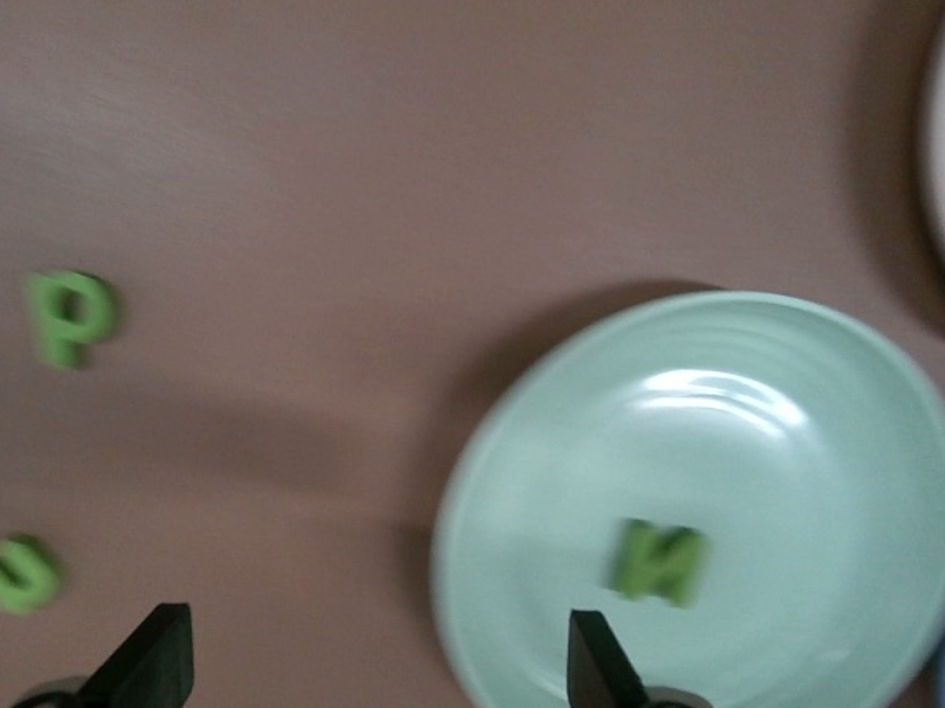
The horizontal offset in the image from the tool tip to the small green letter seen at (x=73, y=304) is eleven centimetres to the left.
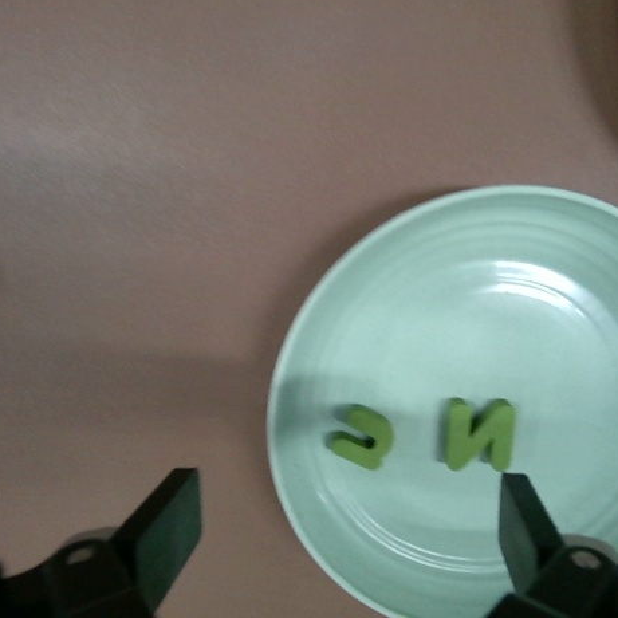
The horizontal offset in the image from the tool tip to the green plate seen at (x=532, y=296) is eight centimetres to the right.
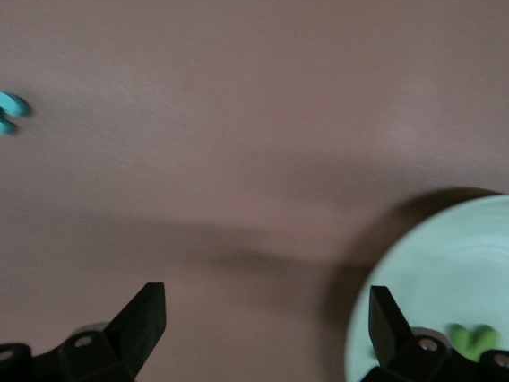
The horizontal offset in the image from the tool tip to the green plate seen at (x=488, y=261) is fourteen centimetres to the right.
